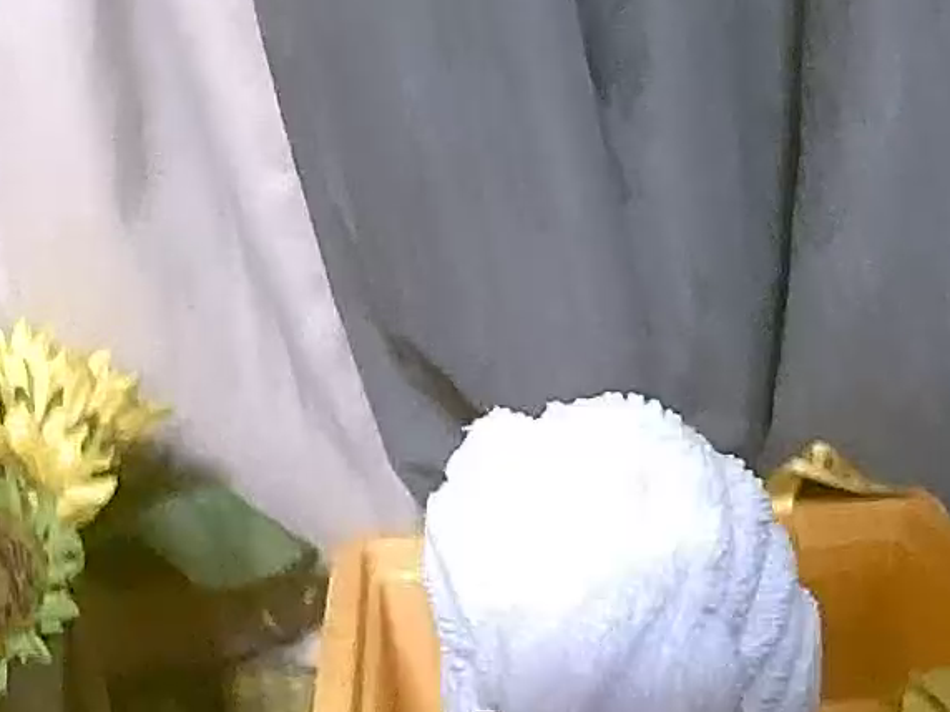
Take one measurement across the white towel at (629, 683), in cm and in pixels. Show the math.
Physical size: about 4.5 cm
Endpoints: (442, 681), (817, 686)
Size in pixels = sqrt((817 - 442)^2 + (686 - 681)^2) = 375 px
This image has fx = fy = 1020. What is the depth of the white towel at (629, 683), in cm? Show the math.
Depth = focal length * physical size / size in pixels = 1020 * 4.5 / 375 = 12.2 cm
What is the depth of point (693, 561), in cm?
11.7
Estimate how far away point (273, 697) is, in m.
0.521
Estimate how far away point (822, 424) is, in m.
0.501
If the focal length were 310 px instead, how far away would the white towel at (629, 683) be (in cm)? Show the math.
Depth = focal length * physical size / size in pixels = 310 * 4.5 / 375 = 3.7 cm
